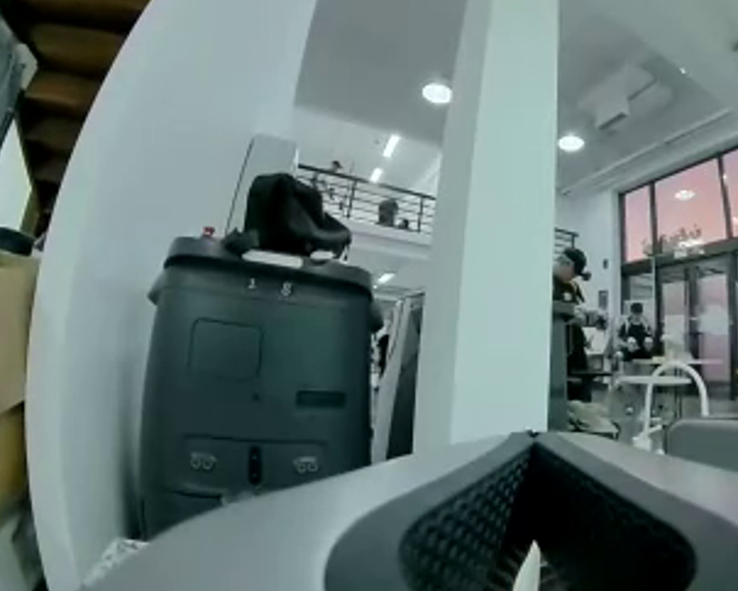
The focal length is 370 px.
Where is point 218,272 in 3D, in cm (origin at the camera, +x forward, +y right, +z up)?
(90.5, -34.9, 4.9)

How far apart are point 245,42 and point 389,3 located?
3631 millimetres

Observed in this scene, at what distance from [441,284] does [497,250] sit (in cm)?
15.3

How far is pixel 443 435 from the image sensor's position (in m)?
0.67

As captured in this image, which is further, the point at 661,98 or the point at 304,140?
the point at 304,140

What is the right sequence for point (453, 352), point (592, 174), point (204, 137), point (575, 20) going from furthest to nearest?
1. point (592, 174)
2. point (575, 20)
3. point (204, 137)
4. point (453, 352)

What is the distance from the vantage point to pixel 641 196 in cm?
560.7

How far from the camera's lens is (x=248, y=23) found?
1.40 metres

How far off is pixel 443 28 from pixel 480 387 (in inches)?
201.71

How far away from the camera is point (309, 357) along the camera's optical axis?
0.93 metres

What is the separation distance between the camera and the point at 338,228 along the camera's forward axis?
1.25 metres

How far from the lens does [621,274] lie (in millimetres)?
5885

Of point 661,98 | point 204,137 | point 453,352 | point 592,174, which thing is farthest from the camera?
point 592,174

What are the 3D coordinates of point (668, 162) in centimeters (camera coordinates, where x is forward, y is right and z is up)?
(476.5, 513.3, 241.2)

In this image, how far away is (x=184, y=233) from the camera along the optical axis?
1.49 m

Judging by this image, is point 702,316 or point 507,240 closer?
point 507,240

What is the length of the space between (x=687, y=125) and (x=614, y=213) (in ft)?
7.59

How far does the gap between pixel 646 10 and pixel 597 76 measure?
4.17 meters

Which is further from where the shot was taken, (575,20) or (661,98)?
(661,98)

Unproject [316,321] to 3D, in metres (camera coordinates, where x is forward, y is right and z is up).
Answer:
(0.943, -0.126, -0.061)

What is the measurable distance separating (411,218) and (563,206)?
346.8 cm

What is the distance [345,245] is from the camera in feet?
4.10

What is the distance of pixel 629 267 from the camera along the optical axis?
18.827 feet
